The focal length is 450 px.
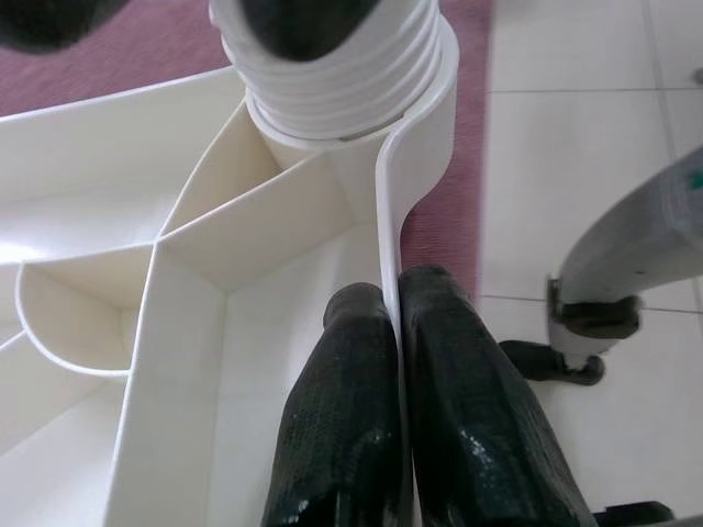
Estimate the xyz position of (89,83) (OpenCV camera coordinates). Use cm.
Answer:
(-13.9, -9.3, 23.2)

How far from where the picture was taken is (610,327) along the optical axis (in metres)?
0.47

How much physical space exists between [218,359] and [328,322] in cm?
8.4

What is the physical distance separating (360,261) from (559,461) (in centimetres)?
10.0

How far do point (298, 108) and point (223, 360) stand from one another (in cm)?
9.1

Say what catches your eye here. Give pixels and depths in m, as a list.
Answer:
- ribbed threaded collar (342, 66): 0.099 m

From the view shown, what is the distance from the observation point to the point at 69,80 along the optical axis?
0.24 metres

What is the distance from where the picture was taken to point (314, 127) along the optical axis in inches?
4.66

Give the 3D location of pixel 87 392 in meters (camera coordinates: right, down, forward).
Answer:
(-0.103, 0.050, 0.170)

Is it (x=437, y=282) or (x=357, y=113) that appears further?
(x=357, y=113)

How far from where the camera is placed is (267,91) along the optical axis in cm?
11.0

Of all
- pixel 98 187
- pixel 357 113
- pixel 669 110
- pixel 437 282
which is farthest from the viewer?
pixel 669 110

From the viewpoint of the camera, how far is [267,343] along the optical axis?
15.1 cm

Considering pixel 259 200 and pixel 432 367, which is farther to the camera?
pixel 259 200

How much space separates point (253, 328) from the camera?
15.6 cm

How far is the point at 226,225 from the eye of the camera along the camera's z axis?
0.14 metres

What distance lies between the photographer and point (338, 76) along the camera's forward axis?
0.332 ft

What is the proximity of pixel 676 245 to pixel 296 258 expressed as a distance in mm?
337
